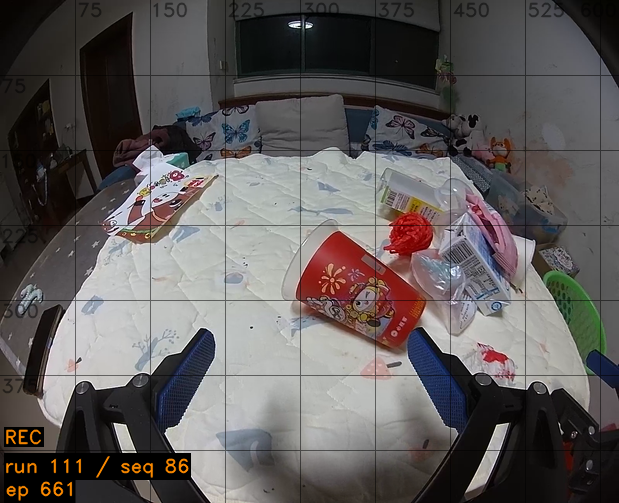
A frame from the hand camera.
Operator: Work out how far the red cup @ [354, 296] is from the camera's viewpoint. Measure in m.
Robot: 0.19 m
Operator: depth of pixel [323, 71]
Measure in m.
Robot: 1.80 m
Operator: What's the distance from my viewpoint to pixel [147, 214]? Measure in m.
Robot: 0.39 m
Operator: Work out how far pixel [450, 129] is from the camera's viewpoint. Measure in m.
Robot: 1.34 m
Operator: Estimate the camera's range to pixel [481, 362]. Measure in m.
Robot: 0.15 m
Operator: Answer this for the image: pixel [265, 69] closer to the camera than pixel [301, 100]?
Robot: no
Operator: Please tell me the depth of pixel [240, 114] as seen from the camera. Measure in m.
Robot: 1.36 m
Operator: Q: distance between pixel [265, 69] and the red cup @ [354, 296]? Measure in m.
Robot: 2.60 m
